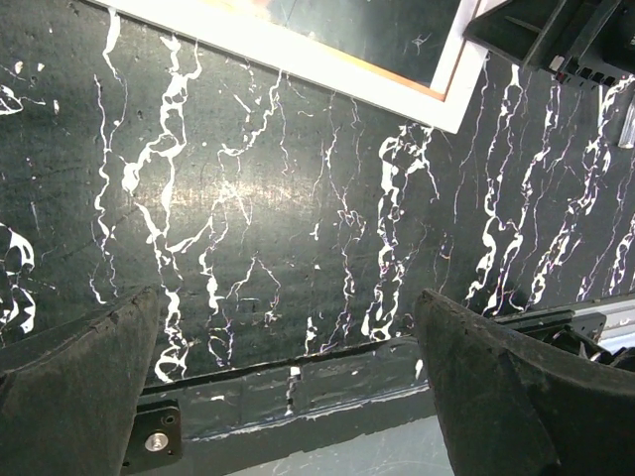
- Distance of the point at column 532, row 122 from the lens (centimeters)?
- 45.1 centimeters
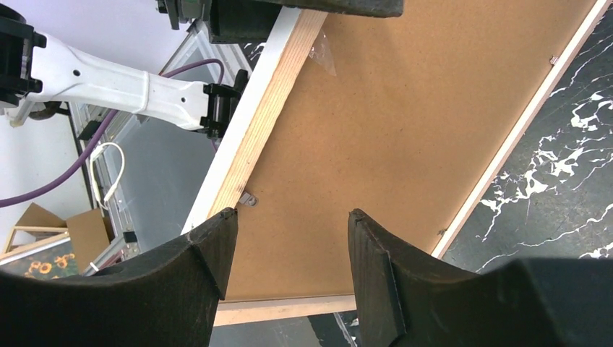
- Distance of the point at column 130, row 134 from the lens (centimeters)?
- 82.9 centimeters
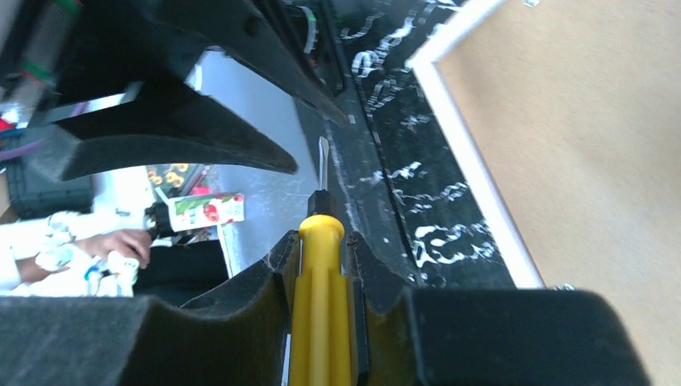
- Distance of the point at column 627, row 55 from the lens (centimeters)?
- 20.7 centimeters
